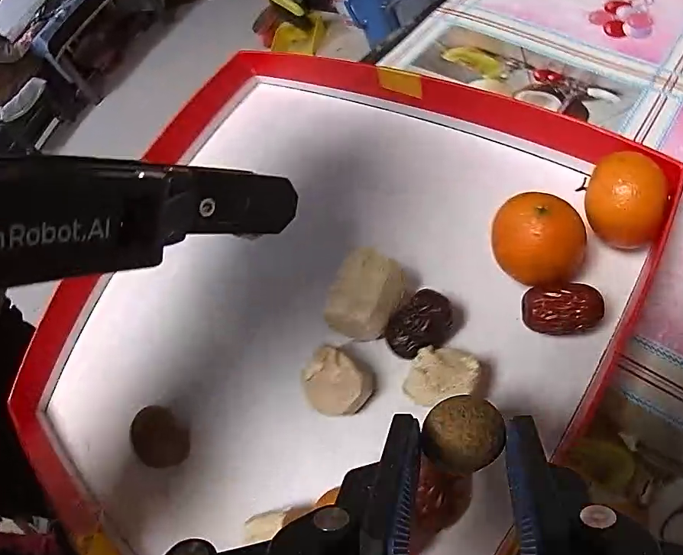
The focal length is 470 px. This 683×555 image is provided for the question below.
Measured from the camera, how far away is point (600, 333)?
0.472 feet

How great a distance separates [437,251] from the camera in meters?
0.183

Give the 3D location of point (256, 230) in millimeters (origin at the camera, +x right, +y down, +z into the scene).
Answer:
(-28, -15, 152)

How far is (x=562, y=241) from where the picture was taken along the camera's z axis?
140 millimetres

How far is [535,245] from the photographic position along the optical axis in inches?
5.62

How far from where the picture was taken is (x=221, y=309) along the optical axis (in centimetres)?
21.6

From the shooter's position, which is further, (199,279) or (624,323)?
(199,279)

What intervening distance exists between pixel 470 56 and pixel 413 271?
14.1 centimetres

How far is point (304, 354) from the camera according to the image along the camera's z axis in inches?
7.35

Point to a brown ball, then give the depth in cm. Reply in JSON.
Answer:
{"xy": [464, 432], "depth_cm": 10.7}

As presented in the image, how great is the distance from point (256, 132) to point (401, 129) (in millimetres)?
93

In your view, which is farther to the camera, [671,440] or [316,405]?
[316,405]

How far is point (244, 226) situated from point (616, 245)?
0.128 meters

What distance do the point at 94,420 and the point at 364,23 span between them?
157.3cm

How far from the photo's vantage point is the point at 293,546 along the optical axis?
0.066 m

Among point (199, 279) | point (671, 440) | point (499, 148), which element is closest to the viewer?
point (671, 440)

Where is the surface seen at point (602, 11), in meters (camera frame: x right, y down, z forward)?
(0.149, -0.172, 0.225)

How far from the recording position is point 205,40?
97.18 inches
